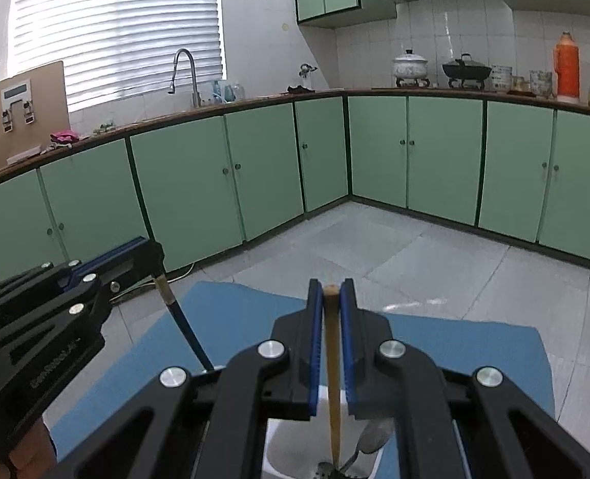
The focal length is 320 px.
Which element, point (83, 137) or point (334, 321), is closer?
point (334, 321)

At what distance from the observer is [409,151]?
1.644 metres

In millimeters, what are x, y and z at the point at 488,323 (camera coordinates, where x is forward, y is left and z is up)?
(371, -266, -124)

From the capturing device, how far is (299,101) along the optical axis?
1650 millimetres

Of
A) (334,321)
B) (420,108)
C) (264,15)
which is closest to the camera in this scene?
(334,321)

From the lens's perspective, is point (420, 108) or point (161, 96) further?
point (161, 96)

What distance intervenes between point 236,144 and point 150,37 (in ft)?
3.066

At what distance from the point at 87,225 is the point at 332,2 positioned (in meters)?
1.987

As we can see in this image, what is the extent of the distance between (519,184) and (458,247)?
0.453m

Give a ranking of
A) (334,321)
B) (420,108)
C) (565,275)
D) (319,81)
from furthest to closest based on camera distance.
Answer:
(319,81) → (420,108) → (565,275) → (334,321)

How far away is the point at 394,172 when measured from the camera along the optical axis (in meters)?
1.793

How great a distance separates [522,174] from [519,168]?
0.107 feet

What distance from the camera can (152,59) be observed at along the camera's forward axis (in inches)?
59.57

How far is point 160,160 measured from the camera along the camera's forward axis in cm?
127.9

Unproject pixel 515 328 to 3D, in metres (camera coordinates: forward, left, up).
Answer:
(0.349, -0.302, -0.133)

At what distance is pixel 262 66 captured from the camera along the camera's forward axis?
1970 mm

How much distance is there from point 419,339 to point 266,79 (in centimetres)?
210.4

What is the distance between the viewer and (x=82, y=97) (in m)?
1.332

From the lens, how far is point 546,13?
982 millimetres

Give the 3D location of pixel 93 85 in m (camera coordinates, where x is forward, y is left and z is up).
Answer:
(1.349, 1.165, 0.820)

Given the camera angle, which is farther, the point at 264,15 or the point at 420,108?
the point at 264,15

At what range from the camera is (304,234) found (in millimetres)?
1811

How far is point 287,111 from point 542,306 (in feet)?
5.146
